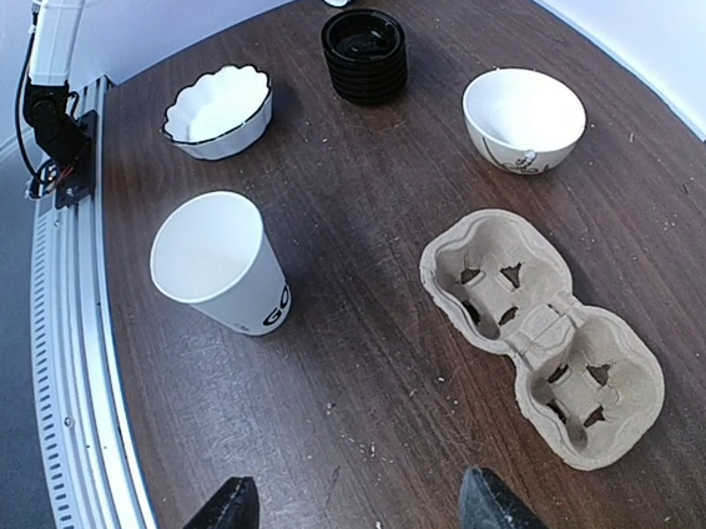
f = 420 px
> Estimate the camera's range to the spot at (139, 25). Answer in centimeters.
60.1 centimeters.
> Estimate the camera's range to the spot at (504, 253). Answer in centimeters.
33.8 centimeters.
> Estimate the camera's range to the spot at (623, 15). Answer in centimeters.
42.8 centimeters.
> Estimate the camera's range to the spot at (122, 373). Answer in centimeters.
36.3 centimeters.
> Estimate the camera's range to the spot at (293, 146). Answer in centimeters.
45.6 centimeters.
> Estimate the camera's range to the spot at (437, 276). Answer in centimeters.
31.8 centimeters.
